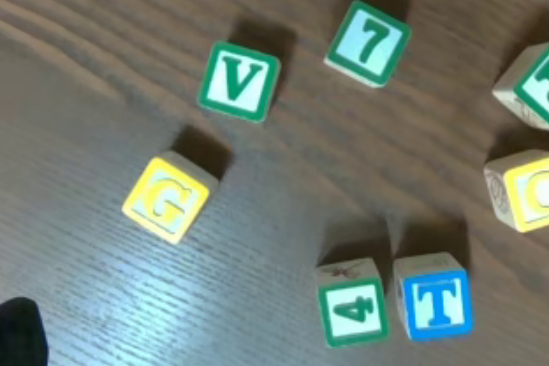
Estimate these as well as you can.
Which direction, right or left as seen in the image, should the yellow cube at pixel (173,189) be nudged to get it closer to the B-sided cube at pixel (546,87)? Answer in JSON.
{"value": "right"}

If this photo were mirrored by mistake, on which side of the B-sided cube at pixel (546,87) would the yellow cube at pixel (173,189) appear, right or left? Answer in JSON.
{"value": "right"}

